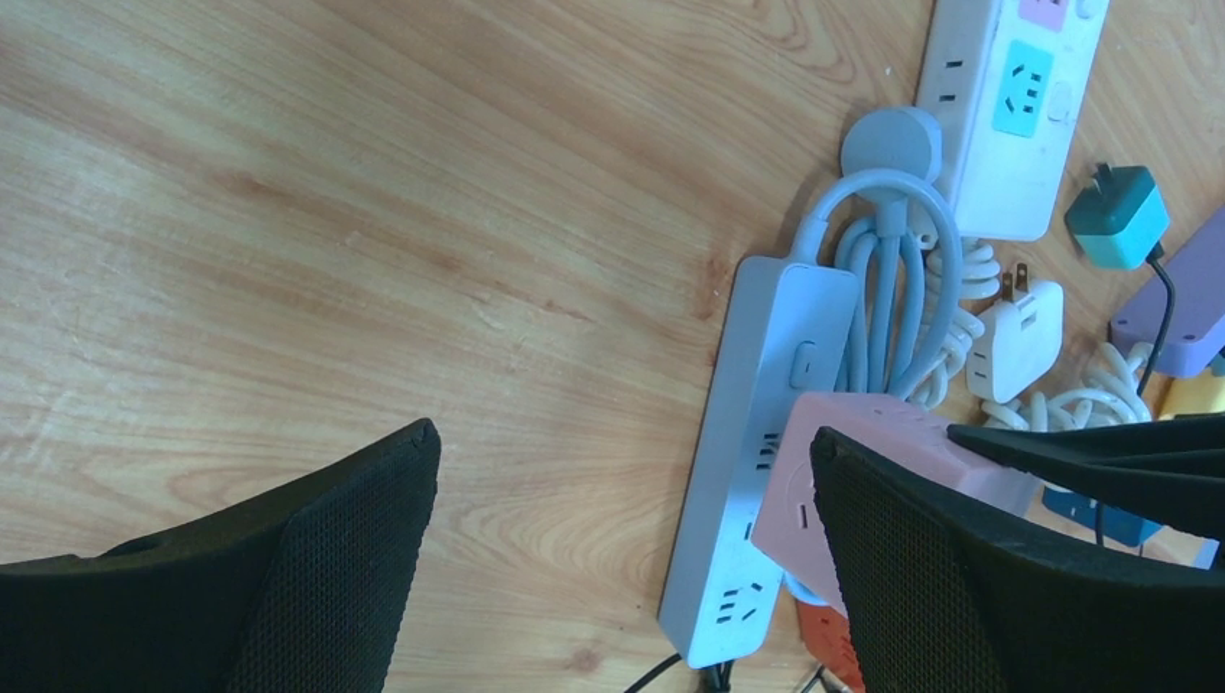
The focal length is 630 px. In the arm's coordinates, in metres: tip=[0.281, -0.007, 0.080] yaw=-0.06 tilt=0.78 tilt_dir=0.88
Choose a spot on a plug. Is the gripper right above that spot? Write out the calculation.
Plug: pixel (1115, 217)
Spot straight below the gripper: (514, 356)
Offset right in the image: about 0.333 m
Offset up in the image: about 0.044 m
Image right, in the arm's axes = (cos(yaw), sin(yaw)) = (cos(-0.06), sin(-0.06)) = (0.998, -0.060)
Image up, in the arm's axes = (-sin(yaw), cos(yaw)) = (0.060, 0.998)
Move = offset right * image right + offset up * image up = 0.333 * (0.998, -0.060) + 0.044 * (0.060, 0.998) = (0.335, 0.024) m
Goal = tip + move = (0.281, -0.007) + (0.335, 0.024) = (0.616, 0.017) m
Distance to move = sqrt(0.335^2 + 0.024^2) = 0.336 m
Lined up (within 0.02 m)? 0.336 >= 0.02, so no
